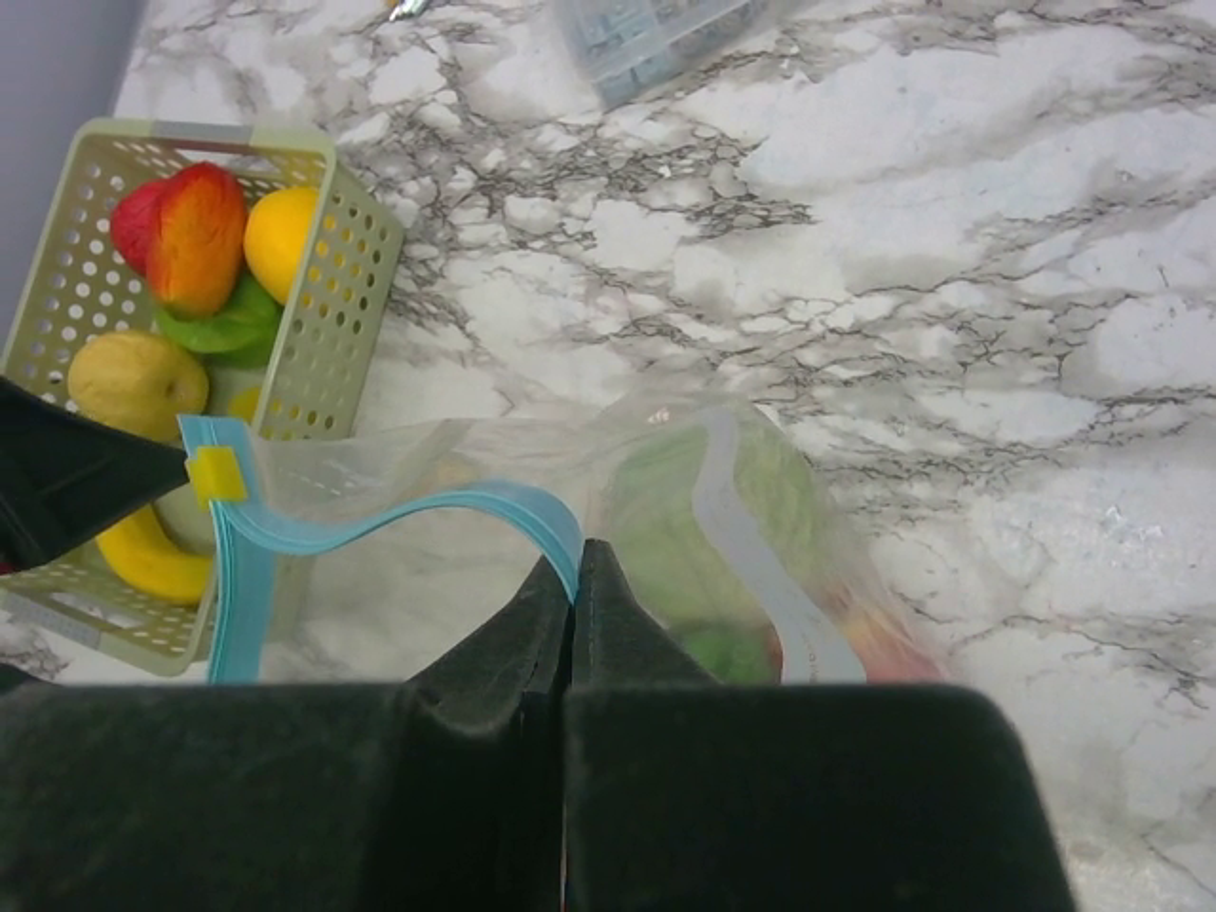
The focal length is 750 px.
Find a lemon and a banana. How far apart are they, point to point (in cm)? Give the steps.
Lemon: at (280, 219), depth: about 42.2 cm
Banana: at (141, 555), depth: about 45.1 cm
Difference across the image: about 21.9 cm
Depth difference = 45.1 - 42.2 = 2.9 cm
Straight-line distance = sqrt(difference across the image^2 + depth difference^2) = sqrt(21.9^2 + 2.9^2) = 22.1 cm
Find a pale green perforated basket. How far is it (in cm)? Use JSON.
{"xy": [82, 293], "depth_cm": 47.6}
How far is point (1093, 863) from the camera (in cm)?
31.2
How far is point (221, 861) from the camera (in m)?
0.03
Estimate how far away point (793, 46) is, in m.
0.41
